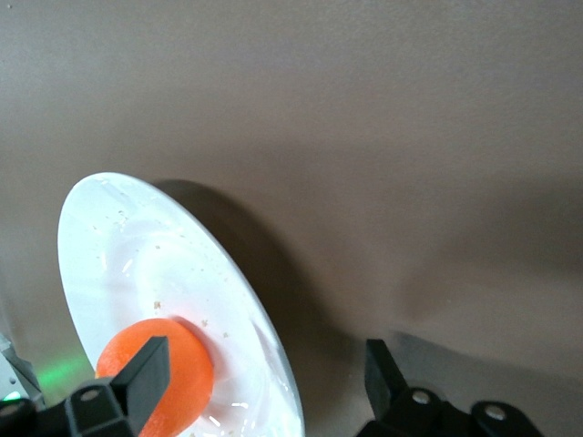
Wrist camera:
If I crop the image to keep only what lies right of the gripper, will the orange at 185,400 still be in the crop?

no

Sliding the orange at 185,400 straight sideways out of the frame, which way is the longer trip, right or left?

right

